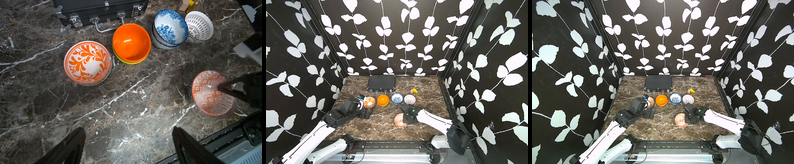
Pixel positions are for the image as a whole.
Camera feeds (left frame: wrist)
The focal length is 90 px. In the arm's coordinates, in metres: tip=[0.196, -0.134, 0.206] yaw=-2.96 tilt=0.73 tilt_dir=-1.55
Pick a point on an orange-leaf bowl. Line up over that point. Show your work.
Orange-leaf bowl: pixel (87, 62)
Where the gripper would land: (120, 113)
Gap right in the image ~ -0.102 m
Gap up in the image ~ 0.141 m
Image right, in the arm's axes = (cos(yaw), sin(yaw)) = (cos(-2.96), sin(-2.96)) = (-0.984, -0.181)
Image up, in the arm's axes = (-sin(yaw), cos(yaw)) = (0.181, -0.984)
Move = gap right * image right + gap up * image up = -0.102 * (-0.984, -0.181) + 0.141 * (0.181, -0.984) = (0.126, -0.120) m
Goal = tip + move = (0.196, -0.134) + (0.126, -0.120) = (0.322, -0.254) m
Distance to move = sqrt(0.126**2 + (-0.120)**2) = 0.174 m
Lined up already (within 0.02 m)? 0.174 >= 0.02, so no
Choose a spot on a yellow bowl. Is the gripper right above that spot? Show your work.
Yellow bowl: pixel (127, 62)
Where the gripper would land: (120, 113)
Gap right in the image ~ 0.016 m
Gap up in the image ~ 0.133 m
Image right, in the arm's axes = (cos(yaw), sin(yaw)) = (cos(-2.96), sin(-2.96)) = (-0.984, -0.181)
Image up, in the arm's axes = (-sin(yaw), cos(yaw)) = (0.181, -0.984)
Move = gap right * image right + gap up * image up = 0.016 * (-0.984, -0.181) + 0.133 * (0.181, -0.984) = (0.008, -0.134) m
Goal = tip + move = (0.196, -0.134) + (0.008, -0.134) = (0.204, -0.268) m
Distance to move = sqrt(0.008**2 + (-0.134)**2) = 0.134 m
Lined up (within 0.02 m)? 0.134 >= 0.02, so no
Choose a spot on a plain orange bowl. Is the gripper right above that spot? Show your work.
Plain orange bowl: pixel (131, 42)
Where the gripper would land: (120, 113)
Gap right in the image ~ 0.032 m
Gap up in the image ~ 0.208 m
Image right, in the arm's axes = (cos(yaw), sin(yaw)) = (cos(-2.96), sin(-2.96)) = (-0.984, -0.181)
Image up, in the arm's axes = (-sin(yaw), cos(yaw)) = (0.181, -0.984)
Move = gap right * image right + gap up * image up = 0.032 * (-0.984, -0.181) + 0.208 * (0.181, -0.984) = (0.006, -0.210) m
Goal = tip + move = (0.196, -0.134) + (0.006, -0.210) = (0.202, -0.344) m
Distance to move = sqrt(0.006**2 + (-0.210)**2) = 0.210 m
Lined up (within 0.02 m)? 0.210 >= 0.02, so no
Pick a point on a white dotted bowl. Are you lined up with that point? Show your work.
White dotted bowl: pixel (199, 26)
Where the gripper would land: (120, 113)
Gap right in the image ~ 0.296 m
Gap up in the image ~ 0.291 m
Image right, in the arm's axes = (cos(yaw), sin(yaw)) = (cos(-2.96), sin(-2.96)) = (-0.984, -0.181)
Image up, in the arm's axes = (-sin(yaw), cos(yaw)) = (0.181, -0.984)
Move = gap right * image right + gap up * image up = 0.296 * (-0.984, -0.181) + 0.291 * (0.181, -0.984) = (-0.239, -0.340) m
Goal = tip + move = (0.196, -0.134) + (-0.239, -0.340) = (-0.043, -0.474) m
Distance to move = sqrt((-0.239)**2 + (-0.340)**2) = 0.416 m
Lined up (within 0.02 m)? 0.416 >= 0.02, so no
